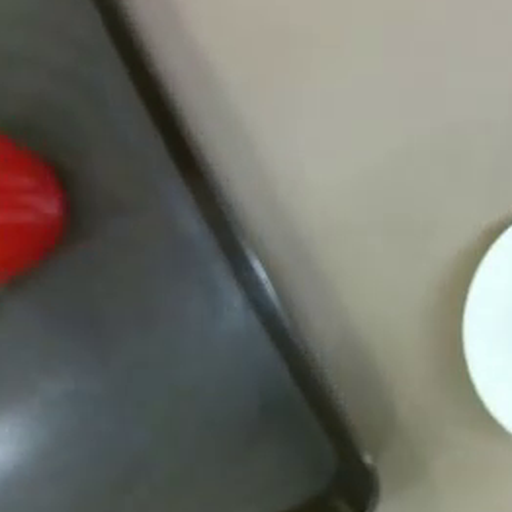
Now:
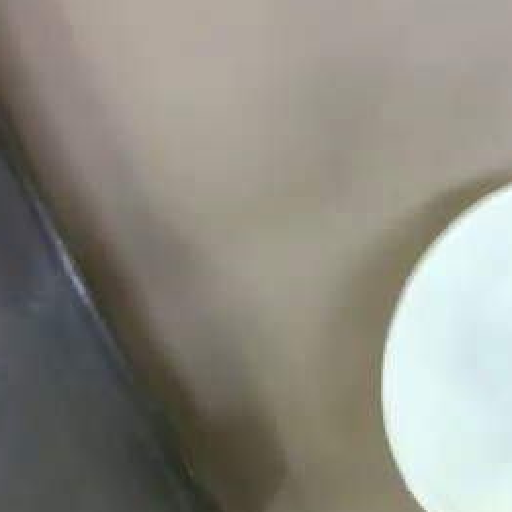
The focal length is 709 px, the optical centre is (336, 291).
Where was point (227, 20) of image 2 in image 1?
[345, 126]
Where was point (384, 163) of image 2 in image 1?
[448, 211]
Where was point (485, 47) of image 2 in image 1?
[506, 134]
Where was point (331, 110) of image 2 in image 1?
[413, 180]
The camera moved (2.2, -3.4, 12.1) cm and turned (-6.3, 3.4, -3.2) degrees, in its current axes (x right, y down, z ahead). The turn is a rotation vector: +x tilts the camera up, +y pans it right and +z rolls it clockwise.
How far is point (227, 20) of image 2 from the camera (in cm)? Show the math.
In image 1: (345, 126)
Lens distortion: too large to triangulate
Depth by eye ≈ 19.7 cm
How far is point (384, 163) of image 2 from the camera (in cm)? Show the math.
In image 1: (448, 211)
Lens distortion: small
Without the rotation = (448, 211) rotated by (6.3, -3.4, 3.2) degrees = (413, 137)
Shift in x = 413 - 384 = 29 px
Pixels from centre = 413 - 336 = 77 px
Depth = (focal length · move right - pixels from centre · move ahead) / shift = (709 · 2.2 - 77 · 12.1) / 29 = (1559.8 - 931.7) / 29 = 628.1 / 29 = 21.7 cm
